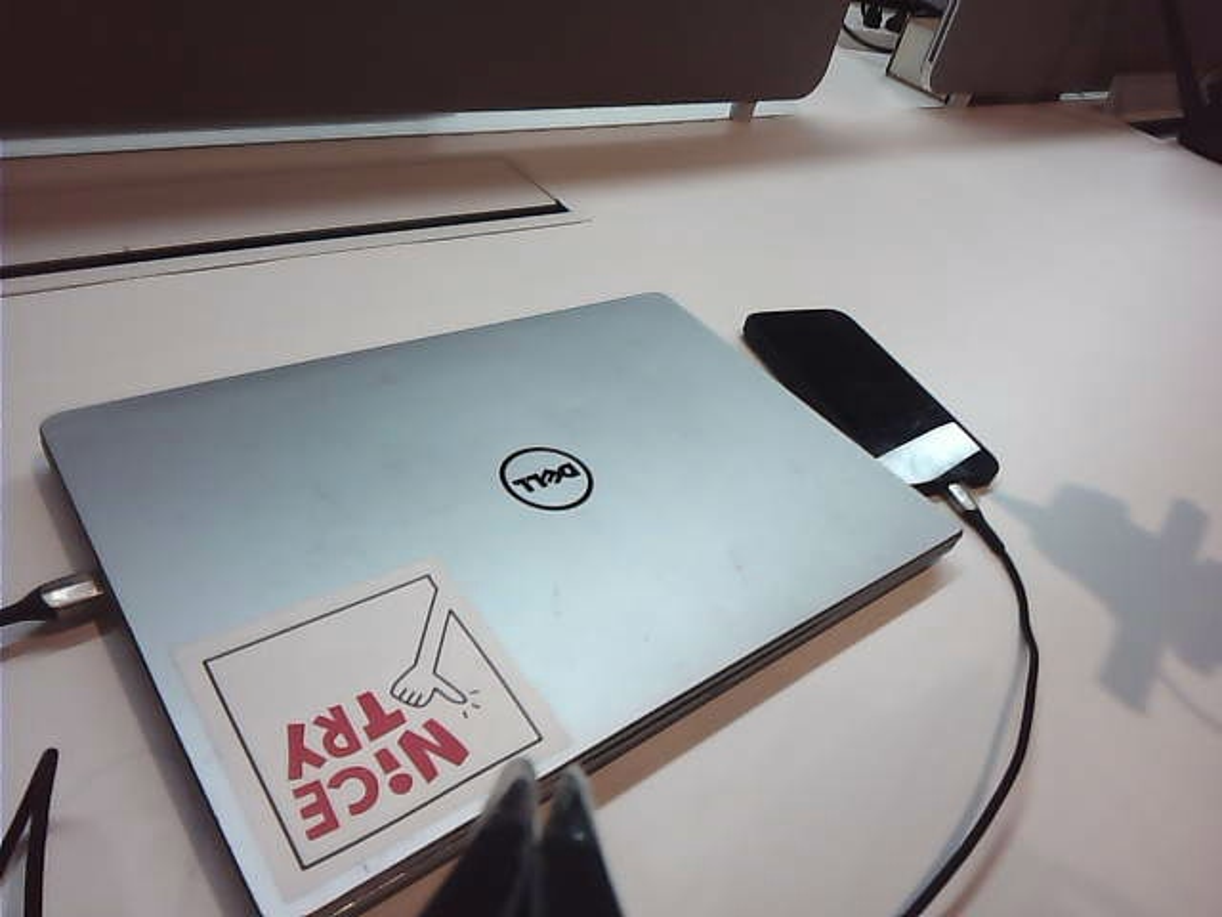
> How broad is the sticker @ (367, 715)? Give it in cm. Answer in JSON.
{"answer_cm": 8.9}
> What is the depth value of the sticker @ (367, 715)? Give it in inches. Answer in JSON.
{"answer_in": 10.5}
